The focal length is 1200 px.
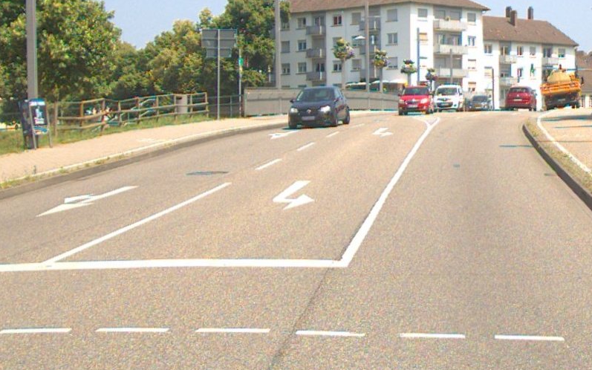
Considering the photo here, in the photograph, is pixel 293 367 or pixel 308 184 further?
pixel 308 184

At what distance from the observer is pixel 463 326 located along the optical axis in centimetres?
896

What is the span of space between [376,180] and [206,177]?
368cm

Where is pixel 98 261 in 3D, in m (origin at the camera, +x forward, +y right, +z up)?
(12.97, -2.03, -0.75)

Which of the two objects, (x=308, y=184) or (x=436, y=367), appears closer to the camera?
(x=436, y=367)

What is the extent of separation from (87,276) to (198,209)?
600cm

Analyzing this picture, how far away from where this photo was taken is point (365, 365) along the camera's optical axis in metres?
7.64

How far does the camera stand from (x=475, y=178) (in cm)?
2266

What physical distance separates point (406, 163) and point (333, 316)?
56.9 feet

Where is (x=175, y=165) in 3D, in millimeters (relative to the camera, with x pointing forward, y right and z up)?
(28189, -2718, 438)

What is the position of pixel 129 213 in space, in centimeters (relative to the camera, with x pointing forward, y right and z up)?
(1795, -239, -39)

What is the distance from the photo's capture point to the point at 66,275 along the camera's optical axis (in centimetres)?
1204

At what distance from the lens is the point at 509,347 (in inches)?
315

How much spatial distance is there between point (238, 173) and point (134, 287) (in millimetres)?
13571

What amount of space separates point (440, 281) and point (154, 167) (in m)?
17.8

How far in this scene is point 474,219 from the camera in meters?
16.1

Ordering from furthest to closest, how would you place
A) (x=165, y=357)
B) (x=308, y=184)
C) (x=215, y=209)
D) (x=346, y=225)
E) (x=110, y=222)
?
1. (x=308, y=184)
2. (x=215, y=209)
3. (x=110, y=222)
4. (x=346, y=225)
5. (x=165, y=357)

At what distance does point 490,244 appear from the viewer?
44.7 feet

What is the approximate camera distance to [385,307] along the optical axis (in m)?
9.70

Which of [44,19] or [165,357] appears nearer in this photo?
[165,357]

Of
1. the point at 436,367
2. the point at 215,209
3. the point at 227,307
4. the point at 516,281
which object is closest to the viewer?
the point at 436,367

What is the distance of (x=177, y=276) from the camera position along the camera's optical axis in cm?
1158

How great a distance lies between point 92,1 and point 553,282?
106 ft
